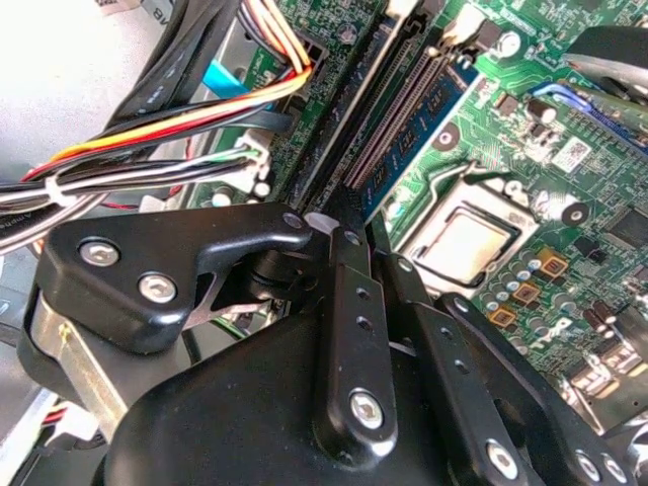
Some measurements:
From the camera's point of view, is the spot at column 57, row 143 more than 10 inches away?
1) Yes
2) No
2
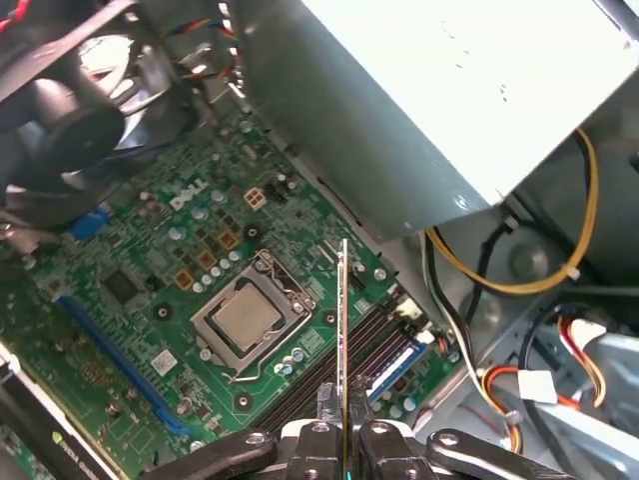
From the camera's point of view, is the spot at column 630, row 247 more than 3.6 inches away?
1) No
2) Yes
2
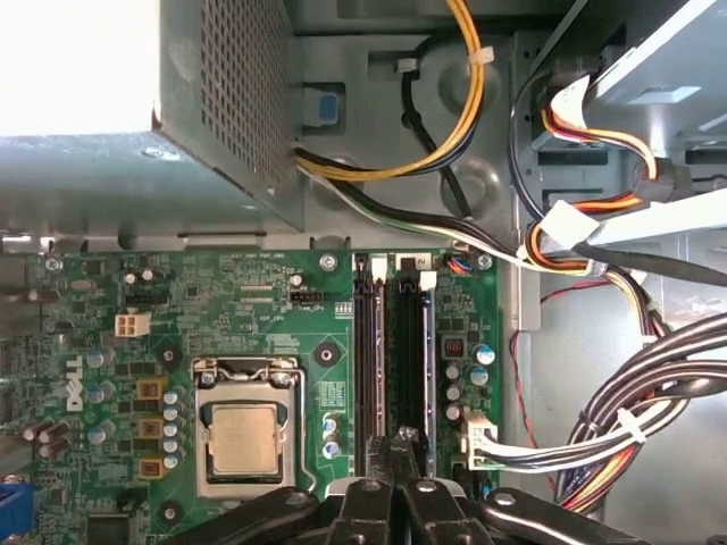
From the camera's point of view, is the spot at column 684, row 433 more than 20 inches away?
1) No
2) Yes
1
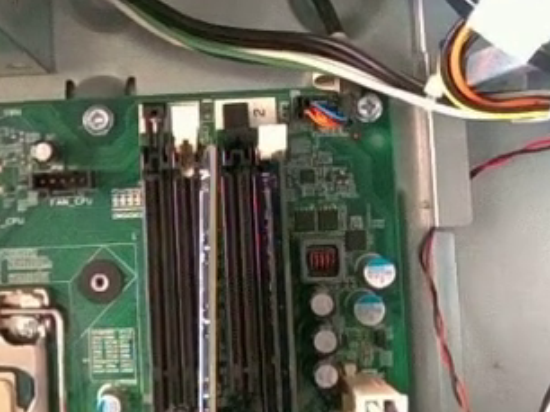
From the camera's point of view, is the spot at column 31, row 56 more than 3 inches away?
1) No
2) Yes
2
